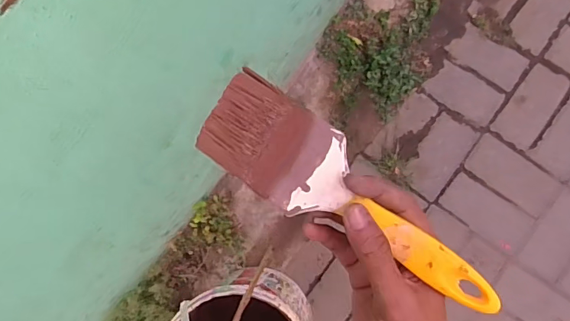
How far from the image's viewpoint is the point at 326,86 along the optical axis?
3.616 ft

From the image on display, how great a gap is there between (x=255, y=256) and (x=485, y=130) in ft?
2.086

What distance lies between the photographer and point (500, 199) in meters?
1.092

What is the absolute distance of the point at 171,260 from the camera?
105.0 cm

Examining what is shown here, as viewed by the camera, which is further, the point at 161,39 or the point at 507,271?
the point at 507,271

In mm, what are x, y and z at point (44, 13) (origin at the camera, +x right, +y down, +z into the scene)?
(-147, -90, 272)

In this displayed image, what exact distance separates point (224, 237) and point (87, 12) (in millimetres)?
826

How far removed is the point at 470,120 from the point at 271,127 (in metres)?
0.939

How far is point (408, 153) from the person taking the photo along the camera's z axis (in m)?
1.103

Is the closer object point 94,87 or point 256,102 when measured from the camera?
point 256,102

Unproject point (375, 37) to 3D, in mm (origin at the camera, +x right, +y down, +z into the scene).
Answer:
(217, -297, 1081)

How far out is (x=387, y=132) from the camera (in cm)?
111.0

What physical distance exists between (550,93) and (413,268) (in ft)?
3.326

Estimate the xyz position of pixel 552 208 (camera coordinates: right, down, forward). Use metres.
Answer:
(0.640, 0.114, 1.088)

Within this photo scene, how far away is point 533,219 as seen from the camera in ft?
3.562

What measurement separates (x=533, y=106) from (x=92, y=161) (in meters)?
1.026

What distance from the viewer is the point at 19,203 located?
37.4cm

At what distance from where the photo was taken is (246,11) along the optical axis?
548 millimetres

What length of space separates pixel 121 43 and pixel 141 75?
0.204ft

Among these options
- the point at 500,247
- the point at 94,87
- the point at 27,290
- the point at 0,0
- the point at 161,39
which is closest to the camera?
the point at 0,0

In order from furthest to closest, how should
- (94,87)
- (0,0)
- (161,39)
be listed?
1. (161,39)
2. (94,87)
3. (0,0)

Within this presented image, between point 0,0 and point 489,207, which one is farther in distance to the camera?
point 489,207

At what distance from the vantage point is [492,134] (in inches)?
43.04
